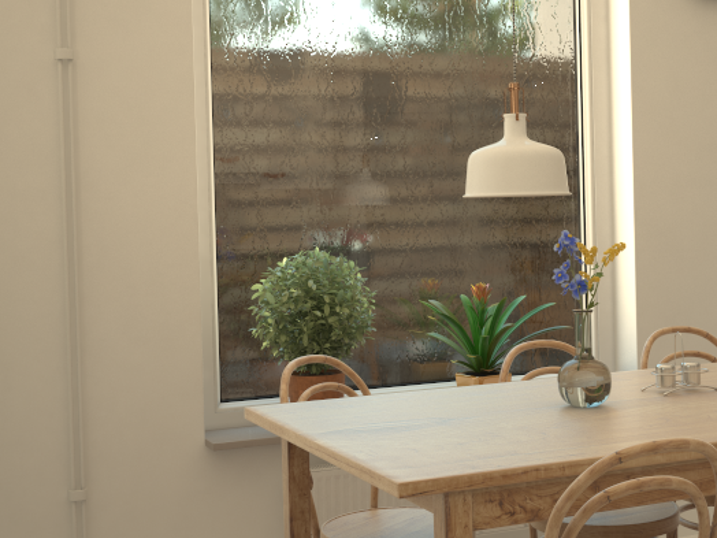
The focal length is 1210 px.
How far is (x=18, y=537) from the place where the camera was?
350cm

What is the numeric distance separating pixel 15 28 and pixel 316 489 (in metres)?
1.60

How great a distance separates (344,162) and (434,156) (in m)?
0.33

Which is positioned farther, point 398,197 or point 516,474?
point 398,197

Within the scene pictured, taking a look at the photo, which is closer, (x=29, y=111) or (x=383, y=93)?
(x=29, y=111)

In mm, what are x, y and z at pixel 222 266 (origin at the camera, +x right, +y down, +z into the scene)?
(-428, -10, 3865)

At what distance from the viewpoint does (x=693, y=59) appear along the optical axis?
4291 millimetres

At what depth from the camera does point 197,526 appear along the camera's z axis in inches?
145

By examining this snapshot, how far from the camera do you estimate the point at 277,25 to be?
12.8ft

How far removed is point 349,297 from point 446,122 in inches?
33.1

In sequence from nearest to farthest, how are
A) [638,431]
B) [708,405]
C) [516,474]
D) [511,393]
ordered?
[516,474] → [638,431] → [708,405] → [511,393]

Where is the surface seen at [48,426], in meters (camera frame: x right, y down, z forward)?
(-0.88, 0.44, 3.52)

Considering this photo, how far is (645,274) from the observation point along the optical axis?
424cm

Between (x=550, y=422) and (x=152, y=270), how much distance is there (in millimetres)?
1541

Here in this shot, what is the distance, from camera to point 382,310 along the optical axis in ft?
13.4

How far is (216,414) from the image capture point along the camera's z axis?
3840 mm

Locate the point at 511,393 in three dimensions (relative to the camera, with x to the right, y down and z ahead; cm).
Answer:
(36, 29, 287)

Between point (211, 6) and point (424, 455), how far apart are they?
208 centimetres

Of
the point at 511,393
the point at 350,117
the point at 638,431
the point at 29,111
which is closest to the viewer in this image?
the point at 638,431

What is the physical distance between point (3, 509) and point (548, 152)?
6.36ft

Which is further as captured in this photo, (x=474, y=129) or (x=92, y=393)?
(x=474, y=129)

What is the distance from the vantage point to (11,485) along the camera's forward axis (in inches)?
137

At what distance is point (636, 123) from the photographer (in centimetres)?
421
